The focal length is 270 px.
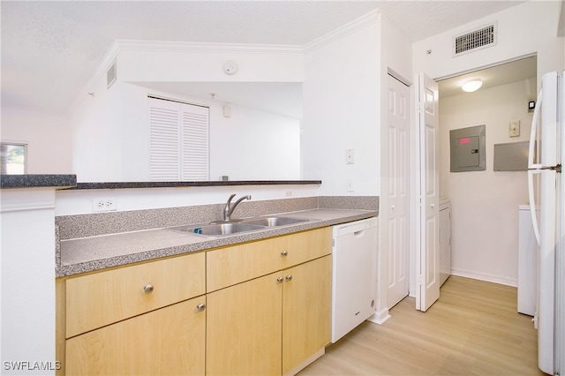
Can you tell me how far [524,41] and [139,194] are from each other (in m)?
3.04

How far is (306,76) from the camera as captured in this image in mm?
2758

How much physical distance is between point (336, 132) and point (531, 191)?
140cm

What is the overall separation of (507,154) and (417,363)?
2573 millimetres

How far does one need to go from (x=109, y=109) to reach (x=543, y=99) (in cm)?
383

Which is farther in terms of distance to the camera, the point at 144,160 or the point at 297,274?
the point at 144,160

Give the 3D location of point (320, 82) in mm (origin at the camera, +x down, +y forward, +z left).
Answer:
(-1010, 2623, -359)

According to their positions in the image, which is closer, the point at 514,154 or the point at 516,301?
the point at 516,301

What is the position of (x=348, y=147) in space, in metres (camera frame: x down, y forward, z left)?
(-0.35, 2.39, -0.57)

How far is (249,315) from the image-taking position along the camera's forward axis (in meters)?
1.28

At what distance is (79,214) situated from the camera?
1265mm

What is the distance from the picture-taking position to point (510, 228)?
9.85 ft

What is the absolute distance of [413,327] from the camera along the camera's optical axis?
2.08 meters

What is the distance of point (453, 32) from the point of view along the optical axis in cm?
251

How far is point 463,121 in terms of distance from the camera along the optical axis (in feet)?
11.0

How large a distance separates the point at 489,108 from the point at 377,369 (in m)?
3.12

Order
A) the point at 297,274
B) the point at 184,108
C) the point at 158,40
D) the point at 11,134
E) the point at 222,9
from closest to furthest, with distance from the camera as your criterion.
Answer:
the point at 297,274 < the point at 222,9 < the point at 158,40 < the point at 184,108 < the point at 11,134

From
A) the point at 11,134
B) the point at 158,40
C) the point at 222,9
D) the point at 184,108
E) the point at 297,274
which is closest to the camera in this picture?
the point at 297,274

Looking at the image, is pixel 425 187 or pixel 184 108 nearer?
pixel 425 187

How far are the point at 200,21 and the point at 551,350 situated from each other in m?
3.30

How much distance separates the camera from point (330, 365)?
1.65 meters

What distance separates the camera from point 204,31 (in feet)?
8.24

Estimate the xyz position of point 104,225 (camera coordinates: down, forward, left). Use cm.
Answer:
(18, 132, 86)
